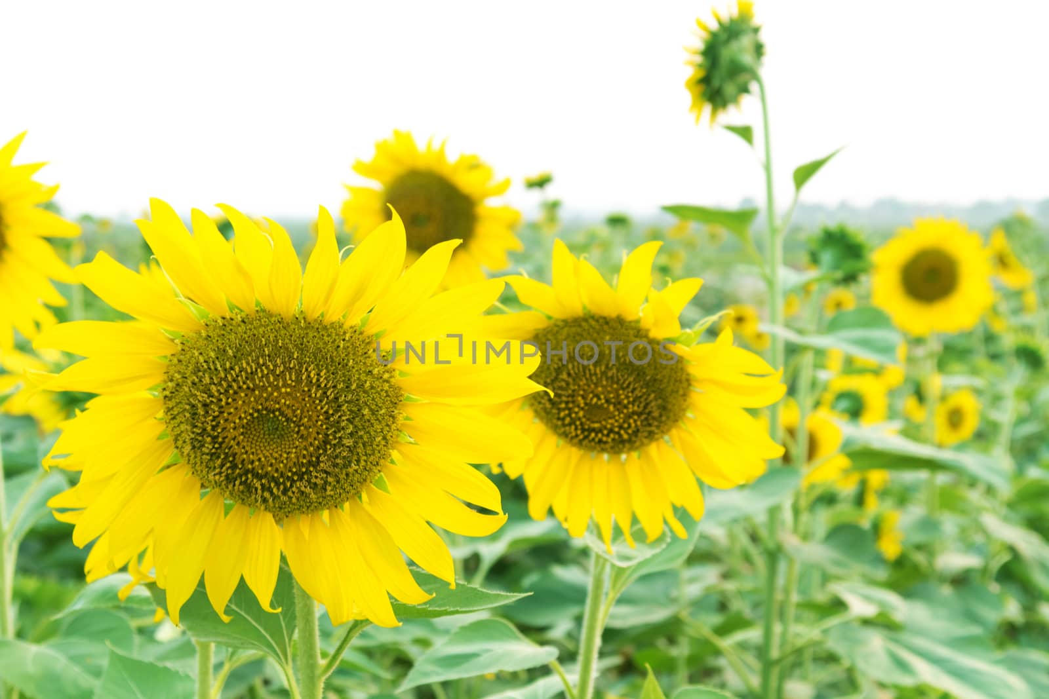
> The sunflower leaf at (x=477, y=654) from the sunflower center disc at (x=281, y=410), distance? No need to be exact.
Approx. 21 cm.
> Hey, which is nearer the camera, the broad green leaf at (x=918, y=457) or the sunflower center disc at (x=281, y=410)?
The sunflower center disc.
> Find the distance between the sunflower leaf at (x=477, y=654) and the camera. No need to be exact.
Approx. 61 cm.
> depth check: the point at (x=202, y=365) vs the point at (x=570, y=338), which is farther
The point at (x=570, y=338).
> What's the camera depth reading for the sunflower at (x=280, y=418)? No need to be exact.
Approx. 49 cm.
